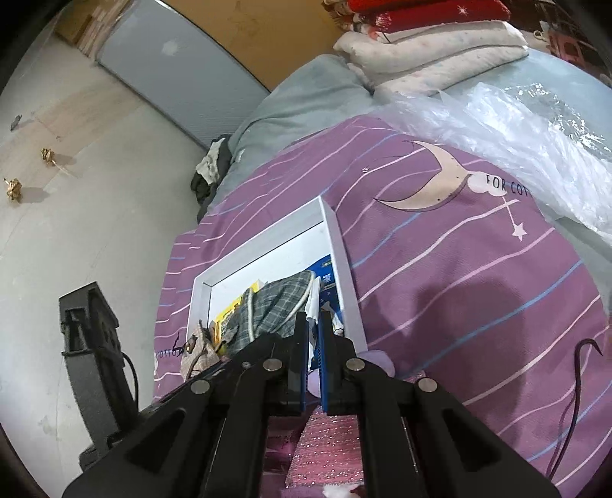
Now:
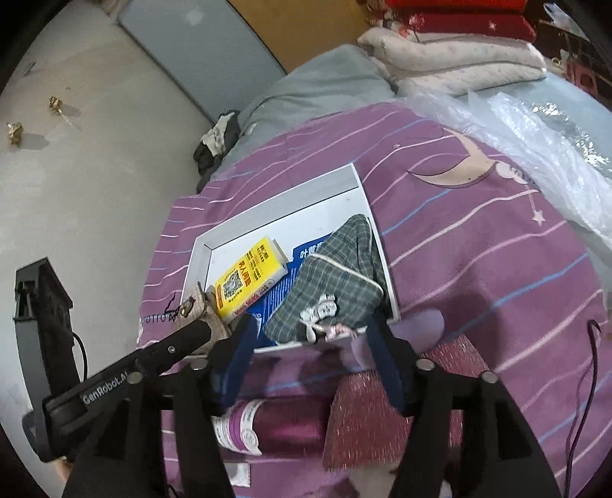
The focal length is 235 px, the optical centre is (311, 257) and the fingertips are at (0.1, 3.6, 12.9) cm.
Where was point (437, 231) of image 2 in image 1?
[405, 262]
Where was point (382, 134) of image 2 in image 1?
[353, 156]
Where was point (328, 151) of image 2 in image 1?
[304, 179]
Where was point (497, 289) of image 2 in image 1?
[467, 321]
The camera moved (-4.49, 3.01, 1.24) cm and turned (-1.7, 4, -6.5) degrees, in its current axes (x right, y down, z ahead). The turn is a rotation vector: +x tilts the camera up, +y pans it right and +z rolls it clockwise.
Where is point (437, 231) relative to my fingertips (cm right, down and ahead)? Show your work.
Same point in image 1: (405, 262)
Lens distortion: too large to triangulate
Estimated depth ~ 18.7 cm
Right of the camera ~ 11.2 cm
Down from the camera ~ -2.2 cm
From the fingertips = (right, down, depth) - fingertips = (11.2, -2.2, 18.7) - (0.1, 3.6, 12.9) = (11.1, -5.8, 5.8) cm
If I closed now, would that point be between the fingertips? no
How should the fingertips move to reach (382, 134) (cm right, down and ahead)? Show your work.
Same point in image 1: (353, 156)
Lens distortion: too large to triangulate
Estimated depth ~ 27.2 cm
Right of the camera ~ 9.4 cm
Down from the camera ~ -16.3 cm
From the fingertips = (right, down, depth) - fingertips = (9.4, -16.3, 27.2) - (0.1, 3.6, 12.9) = (9.3, -19.9, 14.3) cm
If I closed now, would that point be between the fingertips? no
